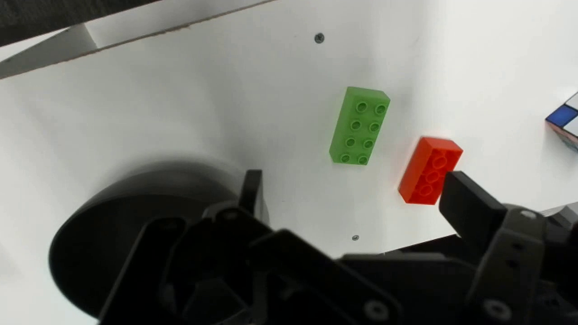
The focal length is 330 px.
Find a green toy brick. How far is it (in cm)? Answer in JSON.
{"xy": [359, 127], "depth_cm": 28.1}
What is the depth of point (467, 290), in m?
0.075
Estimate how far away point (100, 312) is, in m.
0.297
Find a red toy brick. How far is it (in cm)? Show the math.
Location: (428, 171)
Endpoints: (413, 203), (444, 139)
Span in the image = √((444 - 413)² + (203 - 139)²) = 71 px
Physical span ≈ 6.9 cm
Depth = focal length × physical span / span in the image = 330 × 6.9 / 71 = 32.1 cm
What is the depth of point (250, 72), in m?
0.260
